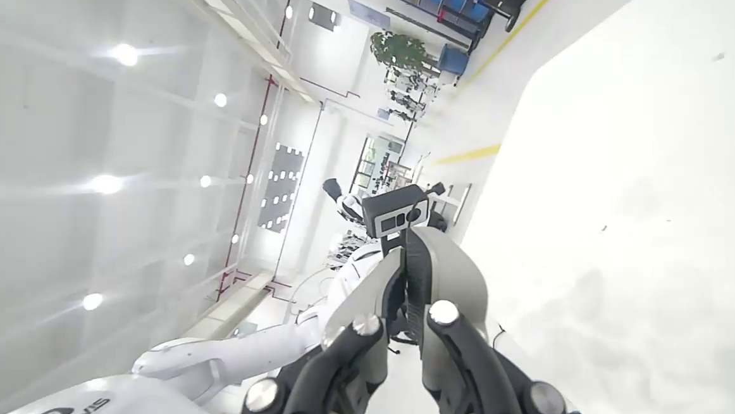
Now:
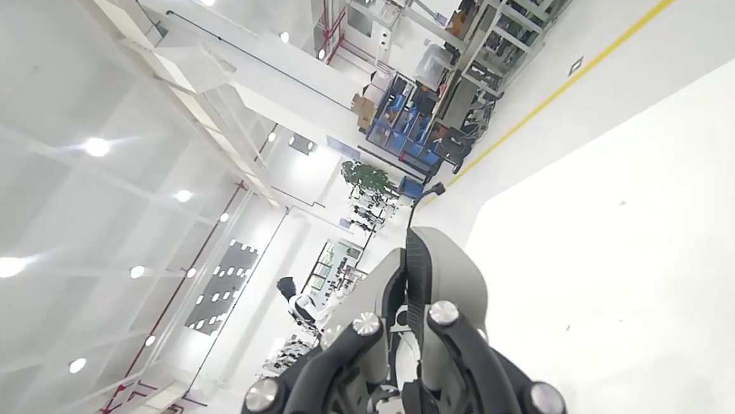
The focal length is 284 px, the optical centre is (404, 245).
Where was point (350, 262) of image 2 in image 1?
[392, 157]
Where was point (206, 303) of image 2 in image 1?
[270, 206]
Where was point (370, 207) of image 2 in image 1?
[408, 91]
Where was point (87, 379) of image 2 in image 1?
[200, 269]
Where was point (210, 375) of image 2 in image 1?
[288, 264]
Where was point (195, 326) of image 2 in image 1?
[266, 226]
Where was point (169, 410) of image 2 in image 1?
[264, 290]
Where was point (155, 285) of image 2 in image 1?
[224, 192]
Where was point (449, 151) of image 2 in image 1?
out of view
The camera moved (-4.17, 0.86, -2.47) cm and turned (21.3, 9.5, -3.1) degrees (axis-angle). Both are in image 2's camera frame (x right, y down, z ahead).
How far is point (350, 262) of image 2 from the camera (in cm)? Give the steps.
Same point in image 1: (392, 157)
Lens distortion: small
Corrected for the turn = (392, 157) rotated by (-21.3, -9.5, 3.1) degrees = (347, 263)
Disparity in x = 347 - 350 = -3 px, too small to triangulate
Estimated depth: about 718.2 cm
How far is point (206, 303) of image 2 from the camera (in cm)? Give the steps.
Same point in image 1: (270, 206)
Lens distortion: small
Corrected for the turn = (270, 206) rotated by (-21.3, -9.5, 3.1) degrees = (204, 305)
Disparity in x = 204 - 206 = -2 px, too small to triangulate
Estimated depth: about 689.1 cm
